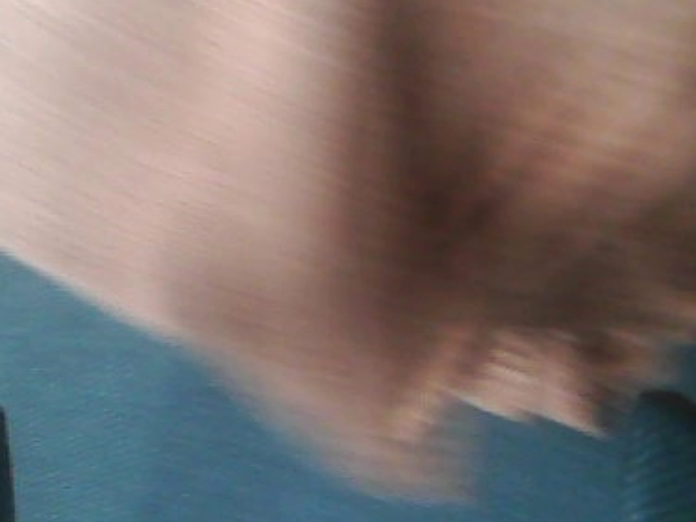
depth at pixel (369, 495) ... 195 mm
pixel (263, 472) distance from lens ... 209 mm
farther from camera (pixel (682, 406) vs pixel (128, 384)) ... pixel (128, 384)
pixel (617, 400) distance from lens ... 159 mm
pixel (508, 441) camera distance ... 174 mm
